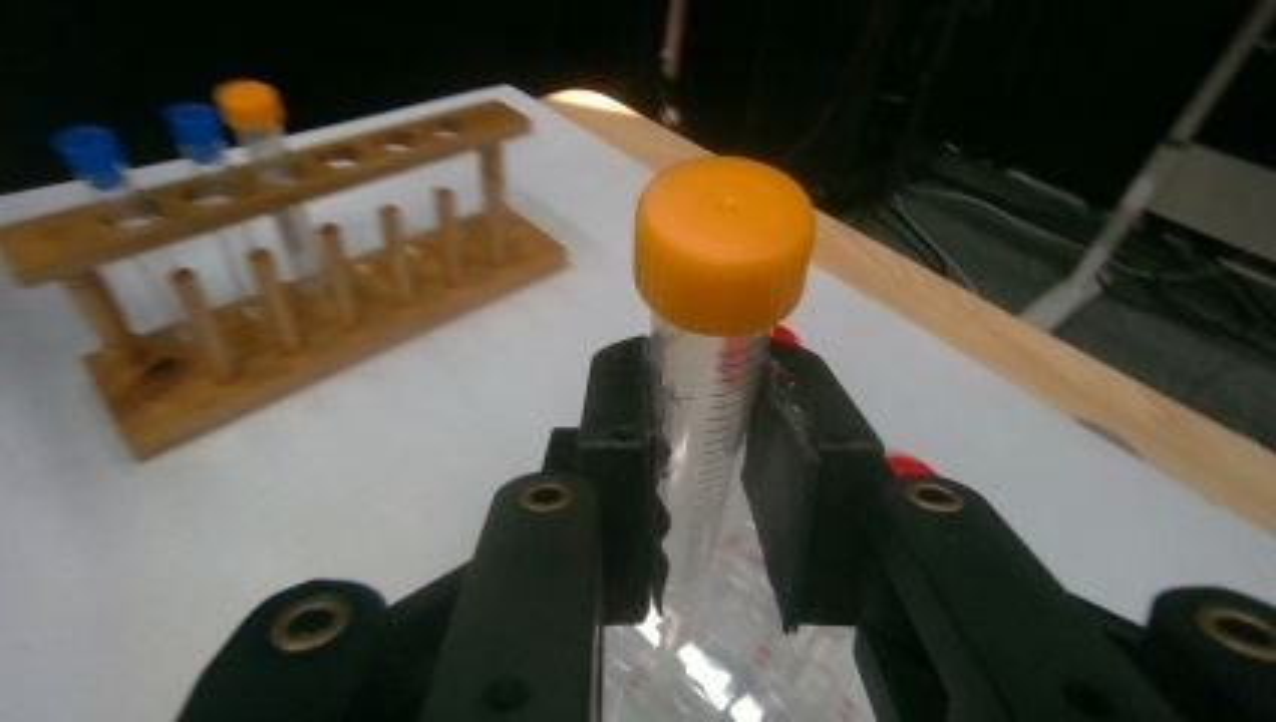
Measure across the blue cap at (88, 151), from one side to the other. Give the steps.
Physical span ≈ 2.0 cm
Edges: (88, 127), (88, 182)
Apparent span = 182 - 127 = 55 px
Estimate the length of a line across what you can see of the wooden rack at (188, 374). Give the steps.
Physical span ≈ 22.6 cm
Edges: (97, 336), (521, 218)
Apparent span = √((521 - 97)² + (336 - 218)²) = 440 px
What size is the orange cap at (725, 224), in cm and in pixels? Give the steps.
Physical span ≈ 1.8 cm
Edges: (725, 157), (725, 335)
Apparent span = 335 - 157 = 178 px
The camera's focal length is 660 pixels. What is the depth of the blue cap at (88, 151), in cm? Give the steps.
Distance = focal length × physical span / apparent span = 660 × 2.0 / 55 = 24.0 cm
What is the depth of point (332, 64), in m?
1.145
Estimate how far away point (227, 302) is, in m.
0.362
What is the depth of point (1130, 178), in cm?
179.0
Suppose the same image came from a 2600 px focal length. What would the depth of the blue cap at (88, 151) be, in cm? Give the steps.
Distance = focal length × physical span / apparent span = 2600 × 2.0 / 55 = 94.5 cm
